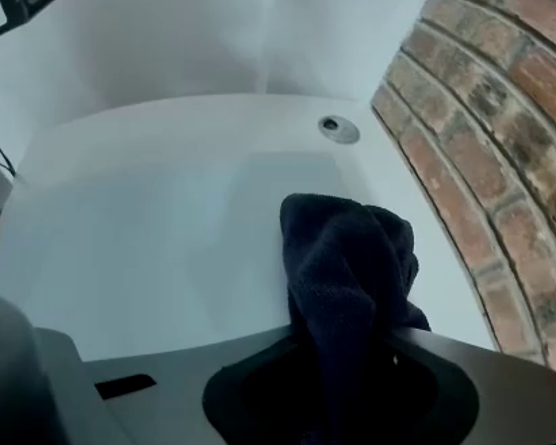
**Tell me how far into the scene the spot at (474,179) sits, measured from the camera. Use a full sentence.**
Relative to the camera, the spot at (474,179) sits at a depth of 164 millimetres.

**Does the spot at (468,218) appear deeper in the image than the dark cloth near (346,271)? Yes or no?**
yes

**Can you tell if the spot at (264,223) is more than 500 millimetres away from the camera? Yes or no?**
no

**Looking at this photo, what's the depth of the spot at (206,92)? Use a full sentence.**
From where the picture was taken, the spot at (206,92) is about 297 millimetres away.

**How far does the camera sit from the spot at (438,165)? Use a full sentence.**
In this image, the depth of the spot at (438,165) is roughly 211 millimetres.

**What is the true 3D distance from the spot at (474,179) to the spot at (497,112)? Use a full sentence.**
Between the spot at (474,179) and the spot at (497,112), the distance is 82 millimetres.

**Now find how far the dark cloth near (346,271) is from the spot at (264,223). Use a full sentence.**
The spot at (264,223) and the dark cloth near (346,271) sit about 121 millimetres from each other.

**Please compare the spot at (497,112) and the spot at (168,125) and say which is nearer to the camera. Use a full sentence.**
Of the spot at (497,112) and the spot at (168,125), the shallower in depth is the spot at (497,112).

